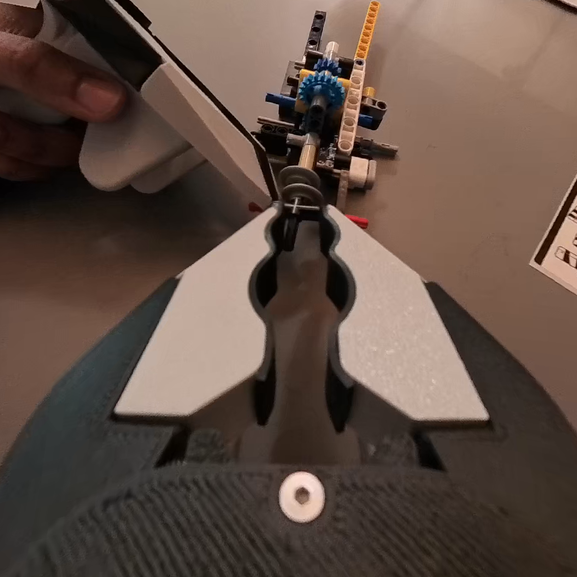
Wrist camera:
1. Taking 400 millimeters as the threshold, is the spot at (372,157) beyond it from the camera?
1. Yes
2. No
2
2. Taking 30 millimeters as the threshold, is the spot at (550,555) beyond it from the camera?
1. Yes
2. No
1
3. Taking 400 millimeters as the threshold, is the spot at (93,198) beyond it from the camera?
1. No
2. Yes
1
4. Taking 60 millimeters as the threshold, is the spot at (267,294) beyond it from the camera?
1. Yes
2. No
1
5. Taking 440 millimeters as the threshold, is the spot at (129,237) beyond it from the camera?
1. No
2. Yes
1
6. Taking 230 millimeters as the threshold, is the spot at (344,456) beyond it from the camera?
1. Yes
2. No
2
